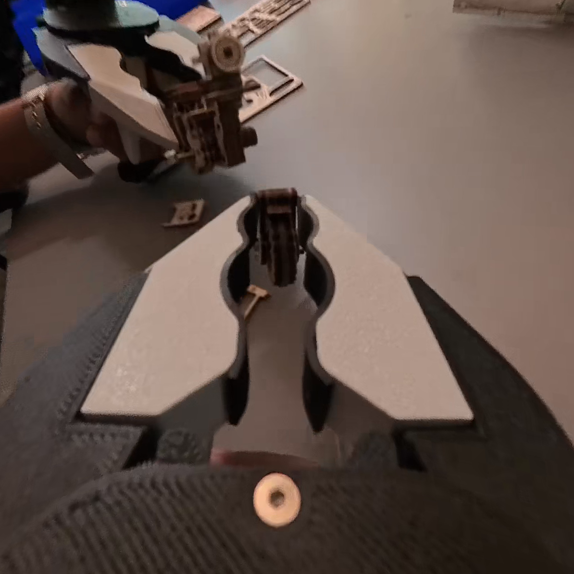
deeper object, the spot at pixel (x=454, y=424) vs the spot at pixel (x=180, y=175) ... spot at pixel (x=180, y=175)
sensor-to-wheel assembly @ (x=280, y=245) distance (m) ... 0.151
point-to-point distance the spot at pixel (x=20, y=390)–the wheel assembly @ (x=280, y=245) (m) ... 0.099
